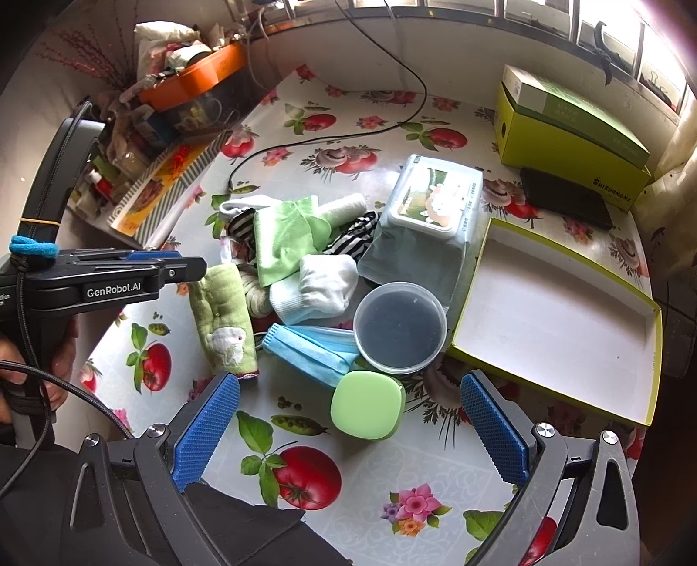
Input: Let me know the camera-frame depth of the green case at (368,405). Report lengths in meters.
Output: 0.175 m
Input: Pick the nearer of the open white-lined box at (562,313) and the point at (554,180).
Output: the open white-lined box at (562,313)
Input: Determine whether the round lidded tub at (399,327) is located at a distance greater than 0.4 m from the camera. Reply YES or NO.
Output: NO
